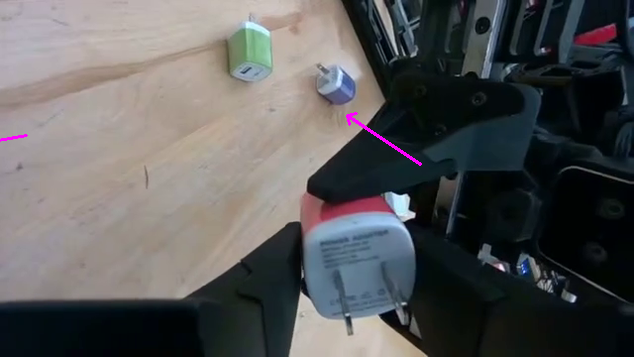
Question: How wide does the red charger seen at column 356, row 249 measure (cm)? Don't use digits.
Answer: Three centimetres

